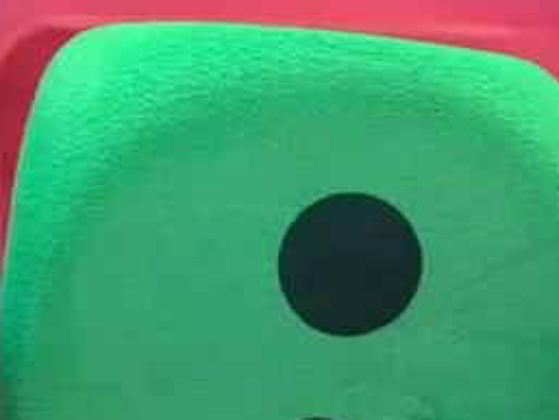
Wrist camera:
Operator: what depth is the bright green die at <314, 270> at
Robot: Looks like 0.085 metres.
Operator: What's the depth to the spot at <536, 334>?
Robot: Looks like 0.089 metres.
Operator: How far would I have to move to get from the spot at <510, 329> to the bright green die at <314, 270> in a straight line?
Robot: Looks like 0.025 metres.
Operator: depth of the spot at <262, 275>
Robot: Around 0.084 metres.
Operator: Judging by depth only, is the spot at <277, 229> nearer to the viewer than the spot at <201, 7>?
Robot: yes
